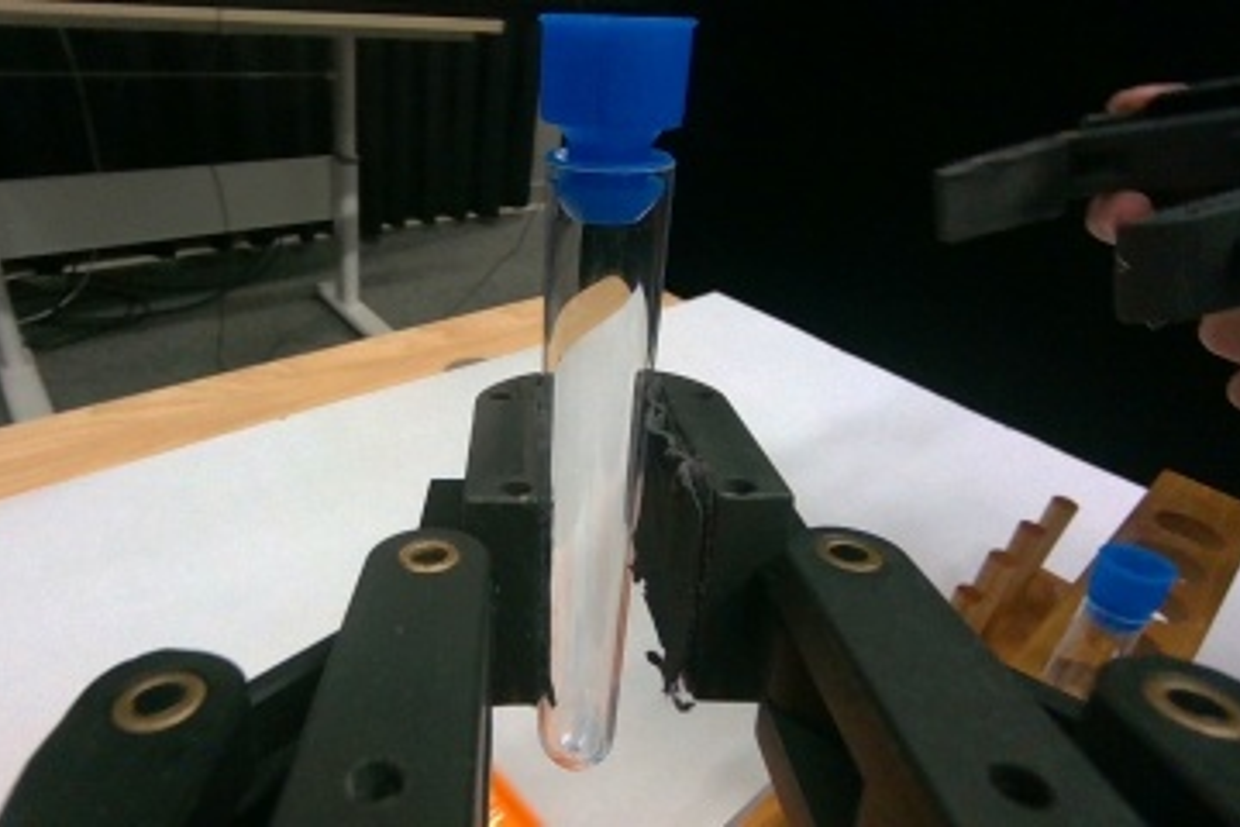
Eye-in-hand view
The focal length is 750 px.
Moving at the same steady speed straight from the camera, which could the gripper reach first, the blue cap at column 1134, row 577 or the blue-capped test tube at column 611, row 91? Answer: The blue-capped test tube
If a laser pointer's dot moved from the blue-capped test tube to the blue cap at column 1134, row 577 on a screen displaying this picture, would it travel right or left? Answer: Right
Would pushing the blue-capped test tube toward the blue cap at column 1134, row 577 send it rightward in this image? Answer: Yes
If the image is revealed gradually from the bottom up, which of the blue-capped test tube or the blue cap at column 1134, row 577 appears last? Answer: The blue-capped test tube
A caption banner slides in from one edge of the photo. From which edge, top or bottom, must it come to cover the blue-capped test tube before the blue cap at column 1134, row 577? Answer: Top
